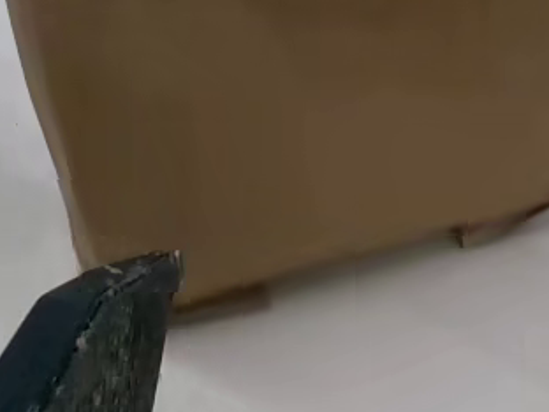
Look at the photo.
Question: Say the depth of the surface at (x=231, y=83).
Answer: 234 millimetres.

Question: How far away from the viewer does the surface at (x=159, y=354) sit?
Answer: 94 millimetres.

Question: Say which is nearer to the lens: the surface at (x=36, y=353) or the surface at (x=403, y=331).
Answer: The surface at (x=36, y=353).

Question: Can you measure the surface at (x=403, y=331) to the surface at (x=231, y=83)?
Answer: 117 millimetres.

